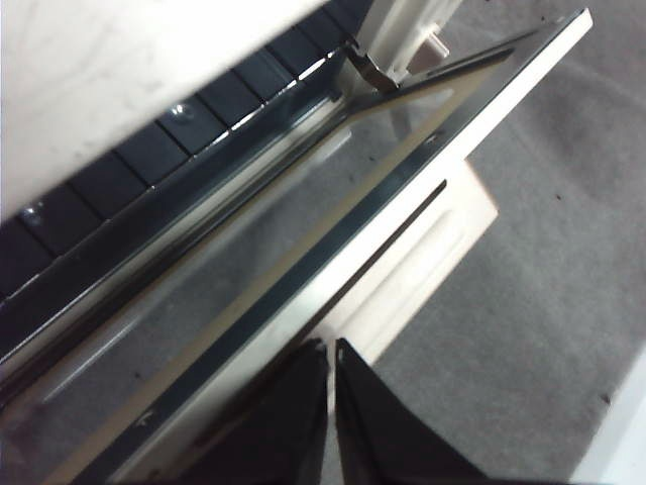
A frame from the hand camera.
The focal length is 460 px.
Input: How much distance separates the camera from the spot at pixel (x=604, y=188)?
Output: 39.8 centimetres
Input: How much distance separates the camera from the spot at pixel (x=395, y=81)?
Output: 28.8 centimetres
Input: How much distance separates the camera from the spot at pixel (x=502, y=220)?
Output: 36.3 centimetres
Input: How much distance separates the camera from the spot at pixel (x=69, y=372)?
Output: 26.4 centimetres
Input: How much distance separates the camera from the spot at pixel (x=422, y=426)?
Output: 7.8 centimetres
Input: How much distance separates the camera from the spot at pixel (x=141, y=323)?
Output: 28.0 centimetres
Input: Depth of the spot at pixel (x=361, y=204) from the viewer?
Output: 11.8 centimetres
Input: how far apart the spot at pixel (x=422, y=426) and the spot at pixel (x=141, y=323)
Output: 24.0 centimetres
